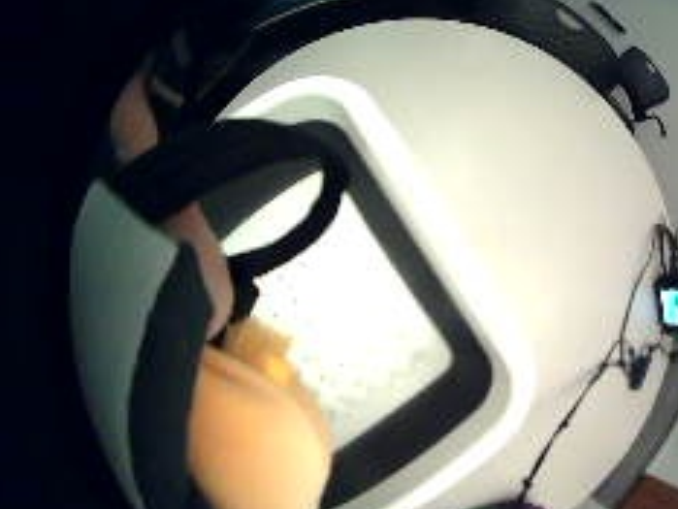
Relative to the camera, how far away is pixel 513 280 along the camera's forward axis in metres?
0.222

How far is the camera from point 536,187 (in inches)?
8.91

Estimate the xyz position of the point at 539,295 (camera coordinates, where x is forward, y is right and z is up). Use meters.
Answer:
(0.215, 0.241, -0.050)

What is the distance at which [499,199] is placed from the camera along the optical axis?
23.1cm

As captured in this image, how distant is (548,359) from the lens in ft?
0.671

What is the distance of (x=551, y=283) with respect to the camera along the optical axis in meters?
0.214

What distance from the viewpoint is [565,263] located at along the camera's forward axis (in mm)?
212

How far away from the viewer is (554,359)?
203 millimetres

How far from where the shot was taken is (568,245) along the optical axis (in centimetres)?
21.5

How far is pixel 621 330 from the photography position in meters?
0.178

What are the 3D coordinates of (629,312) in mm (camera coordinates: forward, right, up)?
(178, 496, -101)
